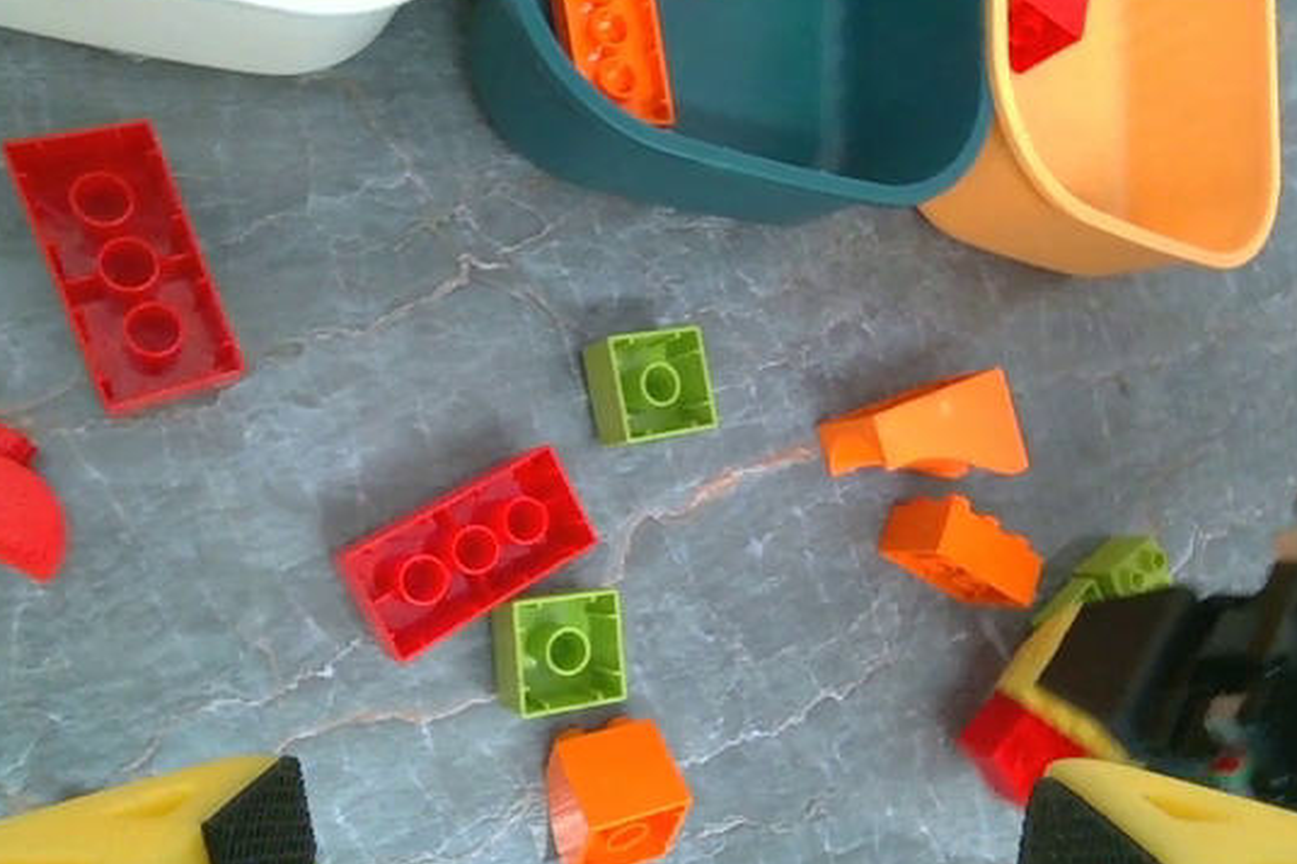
[request] Tell me how wide the smaller green brick at [652, 393] is. Use a full sentence.
[reply] The real-world width of the smaller green brick at [652, 393] is close to 36 mm.
[request] Please estimate how far the orange plastic tub at [1131, 156] lies from the dark teal plastic tub at [828, 83]. Use a full sentence.
[reply] The distance of the orange plastic tub at [1131, 156] from the dark teal plastic tub at [828, 83] is about 167 mm.
[request] depth check: the dark teal plastic tub at [828, 83] vs the smaller green brick at [652, 393], which is farther
Use a full sentence.
[reply] Checking the dark teal plastic tub at [828, 83] against the smaller green brick at [652, 393], the farther from the camera turns out to be the dark teal plastic tub.
